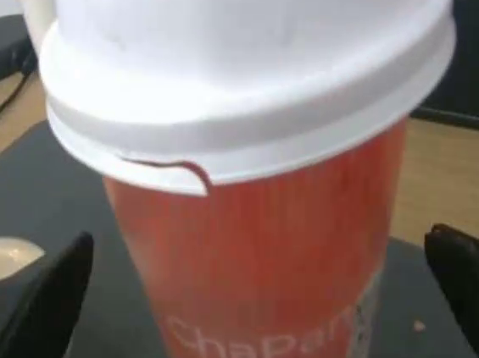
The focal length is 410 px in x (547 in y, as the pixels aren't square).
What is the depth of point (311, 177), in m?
0.07
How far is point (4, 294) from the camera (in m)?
0.09
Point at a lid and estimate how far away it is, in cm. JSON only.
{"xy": [244, 48], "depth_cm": 5.9}
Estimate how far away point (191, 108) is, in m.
0.06
